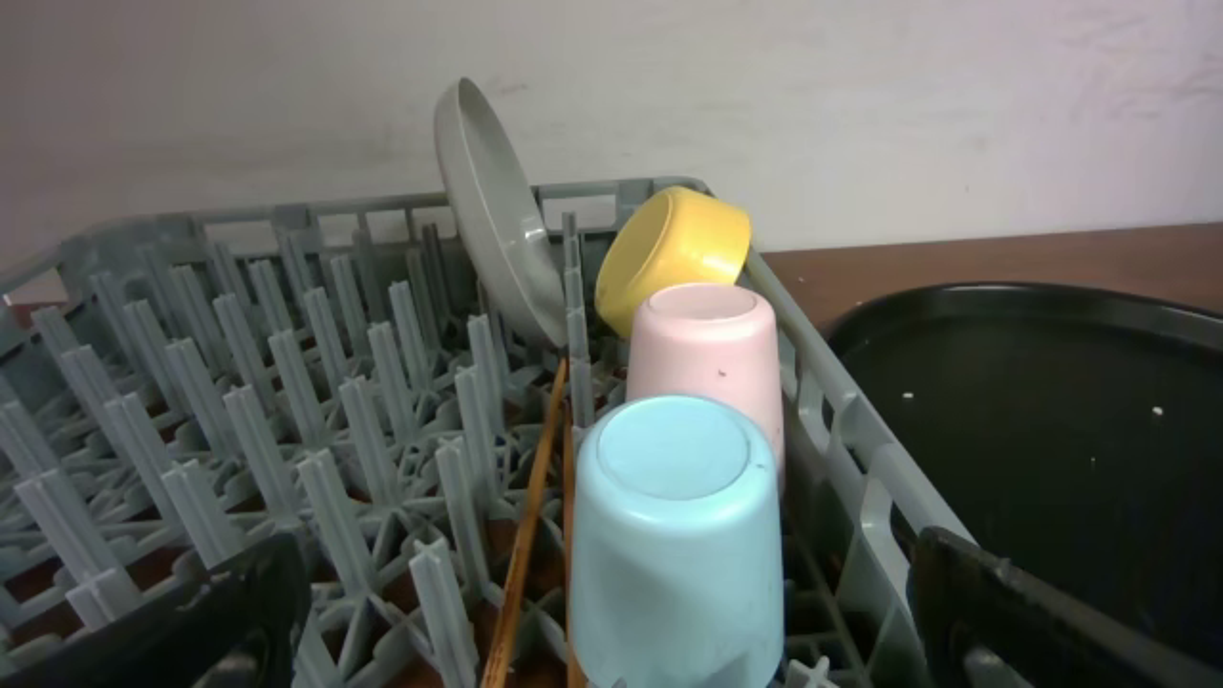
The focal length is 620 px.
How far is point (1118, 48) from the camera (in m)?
0.561
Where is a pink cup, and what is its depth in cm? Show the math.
Position in the image: (702, 352)
Endpoints: (627, 384), (778, 384)
Apparent size = 778 − 627 = 151 px
Actual size ≈ 6.0 cm
Distance from the camera = focal length × actual size ÷ apparent size = 620 × 6.0 ÷ 151 = 24.6 cm
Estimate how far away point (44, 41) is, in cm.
50.2
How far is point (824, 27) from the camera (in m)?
0.537
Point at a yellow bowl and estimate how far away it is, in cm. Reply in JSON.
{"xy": [685, 236], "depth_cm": 36.2}
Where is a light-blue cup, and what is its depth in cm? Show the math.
Position in the image: (677, 618)
Endpoints: (574, 541), (780, 541)
Apparent size = 780 − 574 = 206 px
Actual size ≈ 5.8 cm
Distance from the camera = focal length × actual size ÷ apparent size = 620 × 5.8 ÷ 206 = 17.5 cm
